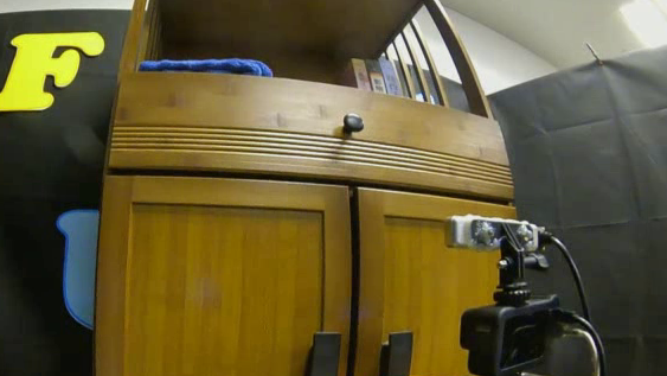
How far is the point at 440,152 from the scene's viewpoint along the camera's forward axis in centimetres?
52.3

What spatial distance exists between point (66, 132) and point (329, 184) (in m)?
0.690

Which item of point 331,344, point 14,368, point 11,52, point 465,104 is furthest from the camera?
point 465,104

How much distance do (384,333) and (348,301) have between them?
0.067 m

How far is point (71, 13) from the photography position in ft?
2.782

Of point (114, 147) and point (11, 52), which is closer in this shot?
point (114, 147)

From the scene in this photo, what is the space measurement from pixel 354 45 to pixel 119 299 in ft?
2.949

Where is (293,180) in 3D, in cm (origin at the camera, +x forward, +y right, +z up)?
(43.6, -4.6, 0.9)

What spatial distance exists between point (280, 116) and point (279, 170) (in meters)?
0.081

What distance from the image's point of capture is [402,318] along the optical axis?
0.433 metres

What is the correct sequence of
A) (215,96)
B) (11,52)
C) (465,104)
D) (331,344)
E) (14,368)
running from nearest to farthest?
(331,344) < (215,96) < (14,368) < (11,52) < (465,104)

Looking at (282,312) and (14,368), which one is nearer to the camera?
(282,312)

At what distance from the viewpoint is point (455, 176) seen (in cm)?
51.8

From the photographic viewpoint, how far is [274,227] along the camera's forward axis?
406 millimetres

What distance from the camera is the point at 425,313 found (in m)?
0.445

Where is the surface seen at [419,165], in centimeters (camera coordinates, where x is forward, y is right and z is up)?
(50.0, 11.7, 3.6)

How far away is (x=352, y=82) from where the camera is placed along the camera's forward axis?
2.833 feet

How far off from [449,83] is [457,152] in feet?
3.422

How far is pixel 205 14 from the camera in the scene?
79.0 cm

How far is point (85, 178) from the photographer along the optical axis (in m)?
0.728

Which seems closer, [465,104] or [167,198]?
[167,198]

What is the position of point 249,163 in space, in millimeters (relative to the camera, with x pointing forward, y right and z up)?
(416, -92, 32)

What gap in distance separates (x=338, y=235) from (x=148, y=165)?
0.748 ft
